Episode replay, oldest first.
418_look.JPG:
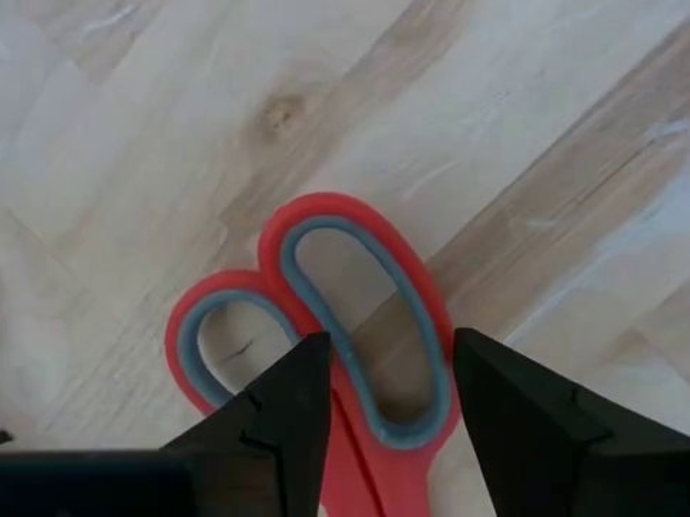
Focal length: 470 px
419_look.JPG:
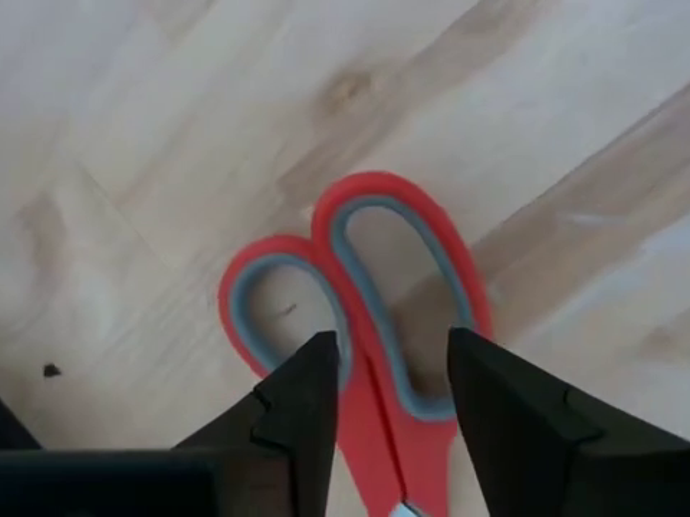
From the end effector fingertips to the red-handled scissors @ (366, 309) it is 2.3 centimetres.
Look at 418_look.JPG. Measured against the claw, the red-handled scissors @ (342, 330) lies left.
